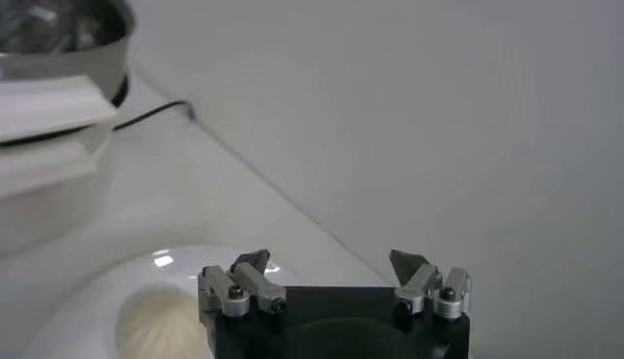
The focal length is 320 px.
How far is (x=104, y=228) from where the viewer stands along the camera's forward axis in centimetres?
36.2

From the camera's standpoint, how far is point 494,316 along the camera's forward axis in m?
0.425

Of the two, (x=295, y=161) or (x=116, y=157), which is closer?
(x=116, y=157)

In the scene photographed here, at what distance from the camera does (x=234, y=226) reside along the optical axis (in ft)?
1.490

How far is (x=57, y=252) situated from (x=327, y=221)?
36.1 cm

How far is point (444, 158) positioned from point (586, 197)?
5.83 inches

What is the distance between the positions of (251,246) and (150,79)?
354 millimetres

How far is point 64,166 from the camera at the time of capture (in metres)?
0.250

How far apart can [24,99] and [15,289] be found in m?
0.197

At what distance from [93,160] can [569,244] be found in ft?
1.581

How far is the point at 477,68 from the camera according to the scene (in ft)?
1.167

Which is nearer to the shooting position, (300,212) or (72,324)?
(72,324)

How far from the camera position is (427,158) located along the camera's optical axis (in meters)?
0.420

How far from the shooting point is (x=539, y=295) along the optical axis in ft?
1.256

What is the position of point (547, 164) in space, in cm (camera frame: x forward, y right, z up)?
(34.1, 25.0, 1.8)

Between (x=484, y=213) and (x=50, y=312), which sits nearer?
(x=50, y=312)

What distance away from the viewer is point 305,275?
18.27 inches

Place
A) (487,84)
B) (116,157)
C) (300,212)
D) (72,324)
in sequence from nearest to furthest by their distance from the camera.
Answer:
1. (72,324)
2. (487,84)
3. (116,157)
4. (300,212)

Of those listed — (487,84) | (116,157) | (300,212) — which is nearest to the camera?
(487,84)

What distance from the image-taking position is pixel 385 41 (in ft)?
1.343

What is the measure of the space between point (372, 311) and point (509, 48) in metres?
0.326

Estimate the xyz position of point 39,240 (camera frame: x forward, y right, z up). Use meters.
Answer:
(0.323, -0.282, -0.061)

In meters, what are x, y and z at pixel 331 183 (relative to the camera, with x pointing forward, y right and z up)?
(0.526, 0.025, -0.005)
